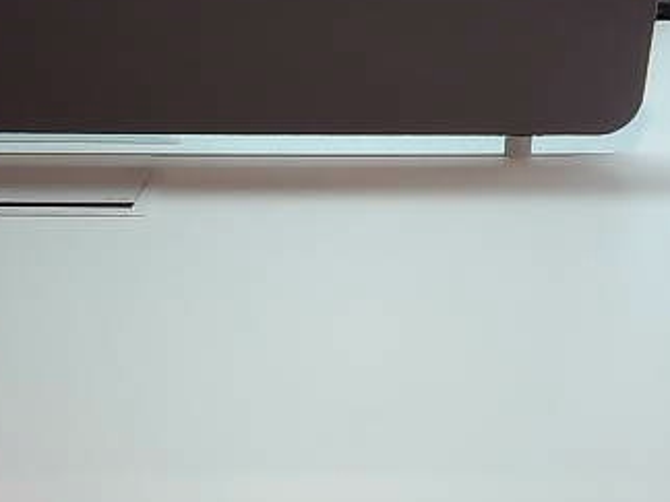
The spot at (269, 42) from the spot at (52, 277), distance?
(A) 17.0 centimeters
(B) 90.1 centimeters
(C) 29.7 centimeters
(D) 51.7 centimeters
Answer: (C) 29.7 centimeters
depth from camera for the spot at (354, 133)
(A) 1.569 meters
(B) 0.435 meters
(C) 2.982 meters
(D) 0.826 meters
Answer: (D) 0.826 meters
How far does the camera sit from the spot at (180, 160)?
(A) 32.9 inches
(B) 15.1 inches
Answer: (A) 32.9 inches
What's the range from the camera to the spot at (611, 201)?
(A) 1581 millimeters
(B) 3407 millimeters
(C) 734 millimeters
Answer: (C) 734 millimeters
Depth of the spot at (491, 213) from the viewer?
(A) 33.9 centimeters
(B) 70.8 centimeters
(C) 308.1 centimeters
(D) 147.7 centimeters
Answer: (B) 70.8 centimeters
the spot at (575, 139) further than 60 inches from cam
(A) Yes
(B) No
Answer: (B) No
